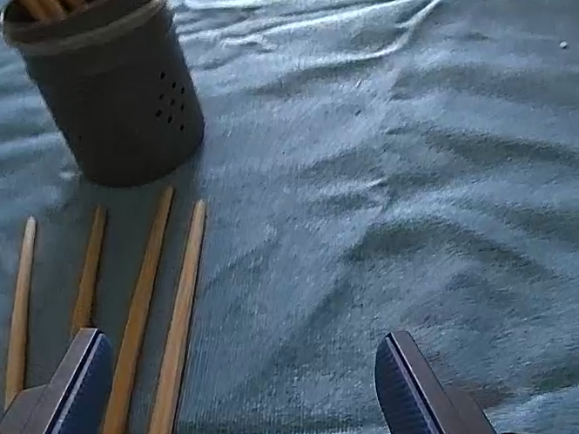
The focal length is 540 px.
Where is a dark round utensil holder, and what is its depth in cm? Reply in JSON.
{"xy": [109, 67], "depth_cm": 22.4}
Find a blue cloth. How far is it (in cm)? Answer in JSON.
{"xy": [437, 150], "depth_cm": 24.1}
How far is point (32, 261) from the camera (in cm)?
25.2
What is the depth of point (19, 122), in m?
0.349
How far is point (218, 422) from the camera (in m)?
0.177
